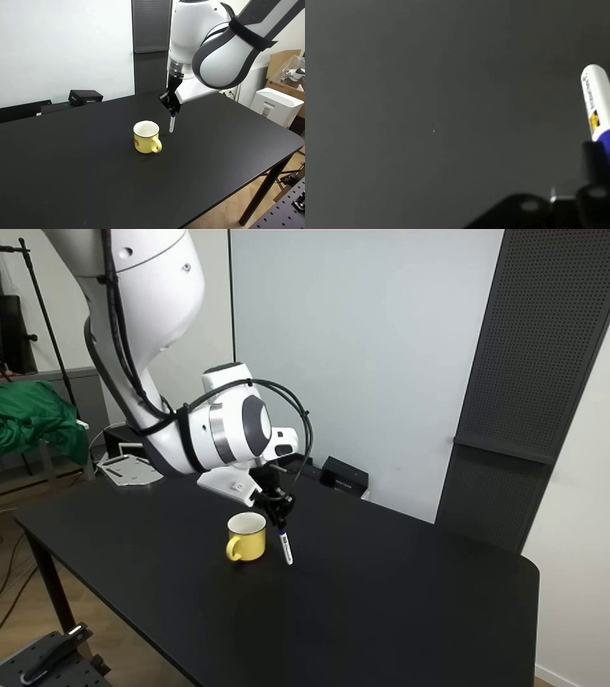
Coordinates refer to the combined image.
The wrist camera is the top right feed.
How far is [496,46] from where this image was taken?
1.004 ft

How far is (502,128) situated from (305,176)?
17.9 cm

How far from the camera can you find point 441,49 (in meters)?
0.32

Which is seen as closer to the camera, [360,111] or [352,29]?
[352,29]

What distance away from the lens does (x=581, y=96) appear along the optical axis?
31.1 cm

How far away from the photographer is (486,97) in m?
0.33

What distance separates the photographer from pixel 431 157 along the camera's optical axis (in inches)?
14.75

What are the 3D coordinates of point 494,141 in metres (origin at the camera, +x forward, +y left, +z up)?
(0.350, -0.027, -0.020)

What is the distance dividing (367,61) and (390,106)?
0.04 metres

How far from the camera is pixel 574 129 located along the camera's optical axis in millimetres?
327

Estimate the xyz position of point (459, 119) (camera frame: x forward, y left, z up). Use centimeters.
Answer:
(34.7, -0.2, -0.4)

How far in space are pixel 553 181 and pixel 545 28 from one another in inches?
5.02

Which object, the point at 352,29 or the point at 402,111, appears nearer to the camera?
the point at 352,29

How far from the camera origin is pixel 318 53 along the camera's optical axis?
34.5 centimetres

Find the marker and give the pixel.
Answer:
(604,101)

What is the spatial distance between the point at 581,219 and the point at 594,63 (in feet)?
0.66

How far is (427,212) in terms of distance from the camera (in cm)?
41.1

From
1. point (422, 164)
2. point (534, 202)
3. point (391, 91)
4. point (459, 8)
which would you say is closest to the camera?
point (534, 202)
